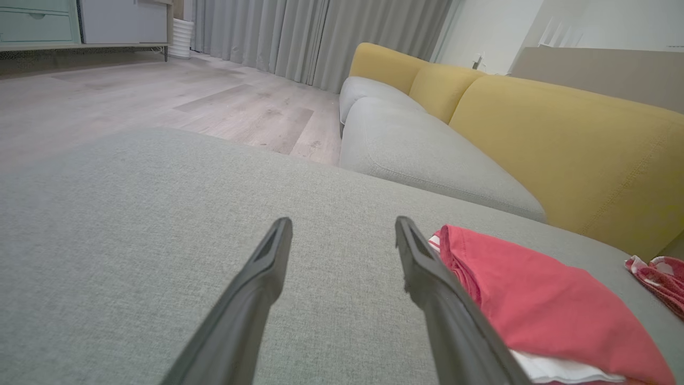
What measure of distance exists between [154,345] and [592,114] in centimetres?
106.6

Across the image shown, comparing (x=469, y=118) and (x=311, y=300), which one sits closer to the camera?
(x=311, y=300)

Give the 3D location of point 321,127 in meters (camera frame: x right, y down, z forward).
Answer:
(-0.145, -0.568, 1.944)

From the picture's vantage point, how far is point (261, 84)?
2.66m

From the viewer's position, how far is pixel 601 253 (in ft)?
1.50

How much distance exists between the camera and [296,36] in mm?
3196

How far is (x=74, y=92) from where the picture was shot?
1285mm

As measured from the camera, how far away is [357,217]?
31.3cm

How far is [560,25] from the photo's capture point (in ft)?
4.85

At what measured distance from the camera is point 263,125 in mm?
1625

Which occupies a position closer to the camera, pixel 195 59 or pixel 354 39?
pixel 195 59

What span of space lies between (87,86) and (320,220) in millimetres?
1891

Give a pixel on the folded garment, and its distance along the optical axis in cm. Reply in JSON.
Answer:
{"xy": [539, 305], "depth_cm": 23.0}

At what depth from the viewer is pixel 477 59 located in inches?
81.69

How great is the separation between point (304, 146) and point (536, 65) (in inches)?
54.42

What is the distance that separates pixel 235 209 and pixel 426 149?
0.62 meters

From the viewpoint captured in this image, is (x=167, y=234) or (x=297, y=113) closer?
(x=167, y=234)

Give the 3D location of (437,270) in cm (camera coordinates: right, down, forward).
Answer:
(2.9, 2.0, 7.8)
